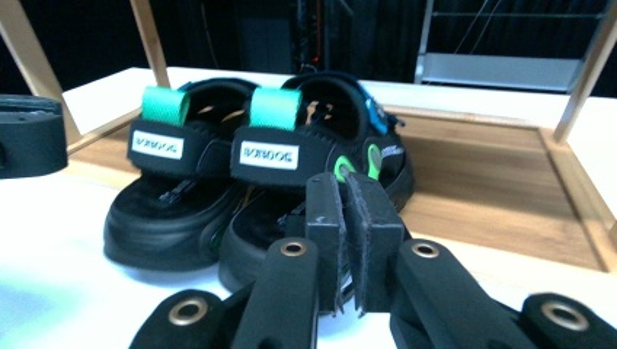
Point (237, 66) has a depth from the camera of 162 cm.
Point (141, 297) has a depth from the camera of 18 cm.
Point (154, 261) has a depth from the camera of 16 cm.
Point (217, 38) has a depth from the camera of 148 cm.
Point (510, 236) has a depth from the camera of 20 cm.
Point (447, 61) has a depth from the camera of 175 cm.
